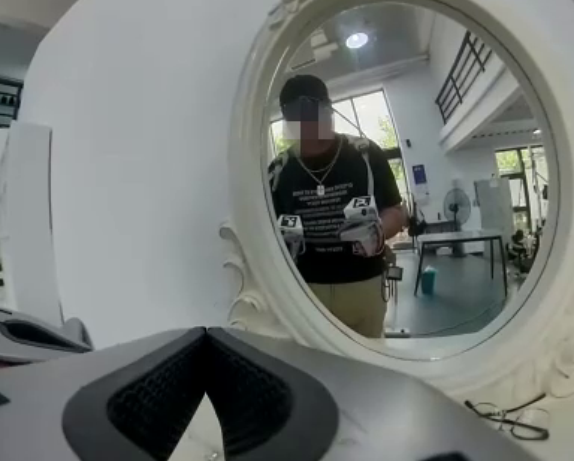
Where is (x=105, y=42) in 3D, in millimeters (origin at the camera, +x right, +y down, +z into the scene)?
(-670, -781, 533)

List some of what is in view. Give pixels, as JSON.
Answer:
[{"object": "mirror", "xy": [411, 187]}]

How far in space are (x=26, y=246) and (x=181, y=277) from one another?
1.071 meters

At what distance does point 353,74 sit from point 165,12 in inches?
23.03

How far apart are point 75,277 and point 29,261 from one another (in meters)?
0.384

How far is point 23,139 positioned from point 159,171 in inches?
44.63

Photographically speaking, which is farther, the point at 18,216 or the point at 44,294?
the point at 44,294

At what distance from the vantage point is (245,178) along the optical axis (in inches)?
14.00

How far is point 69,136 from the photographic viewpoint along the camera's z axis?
2.151 feet

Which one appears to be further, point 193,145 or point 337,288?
point 193,145

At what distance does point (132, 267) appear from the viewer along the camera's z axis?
0.526 m

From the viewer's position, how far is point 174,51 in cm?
42.0

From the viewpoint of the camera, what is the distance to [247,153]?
0.350m

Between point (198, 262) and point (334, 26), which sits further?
point (198, 262)

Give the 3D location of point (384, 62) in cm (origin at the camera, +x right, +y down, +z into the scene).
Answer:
(17.0, -25.2, 31.0)

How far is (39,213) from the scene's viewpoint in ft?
2.360

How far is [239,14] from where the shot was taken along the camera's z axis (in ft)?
1.174

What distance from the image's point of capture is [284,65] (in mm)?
339
